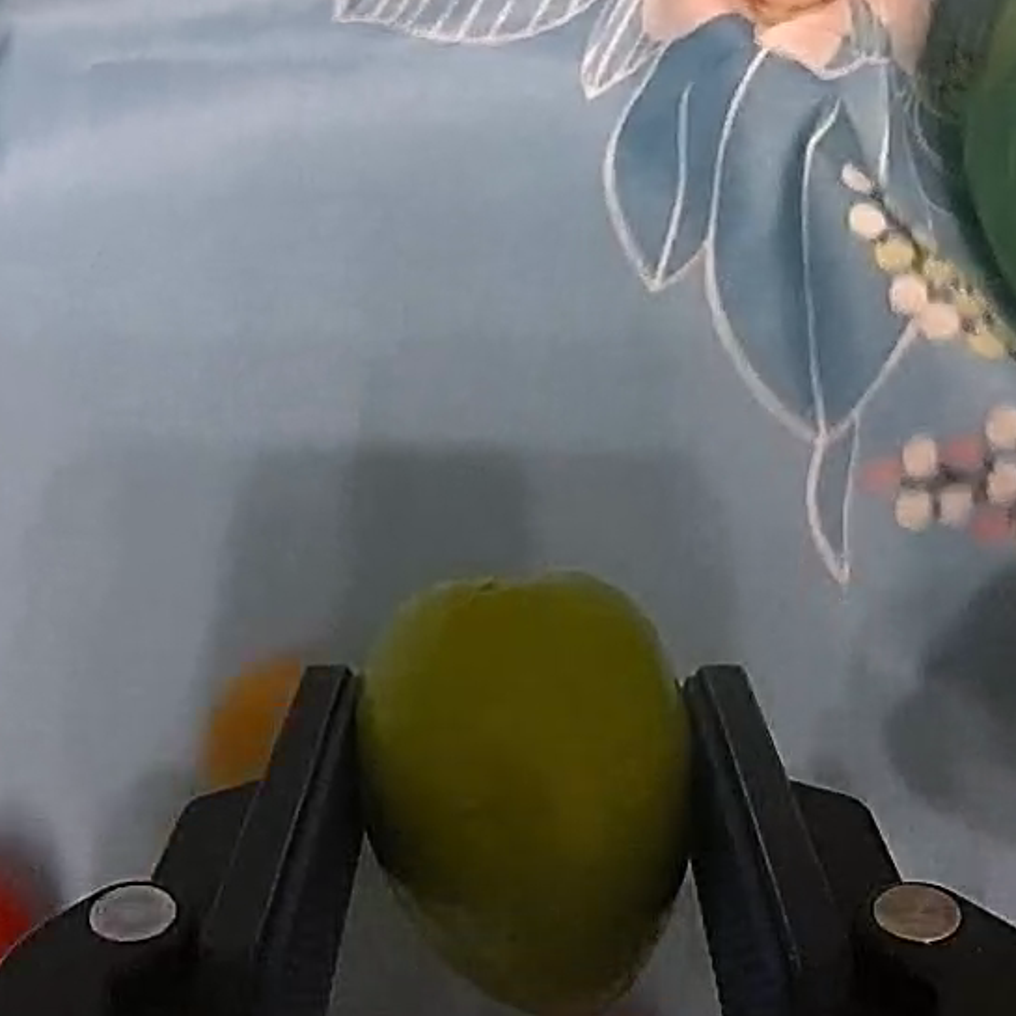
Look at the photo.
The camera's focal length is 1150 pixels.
Q1. From the camera, how far is the green fruit at (522, 711)?
A1. 9.9 centimetres.

Q2. Tell me if the green fruit at (522, 711) would slide into a 4.2 centimetres opening without touching the sides.
A2. Yes.

